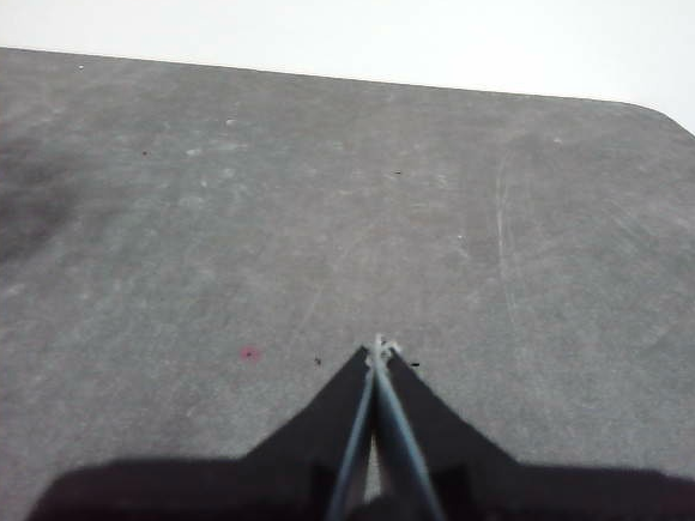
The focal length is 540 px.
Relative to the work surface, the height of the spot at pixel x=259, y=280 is 0.0 cm.
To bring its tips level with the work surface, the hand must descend 11.6 cm.
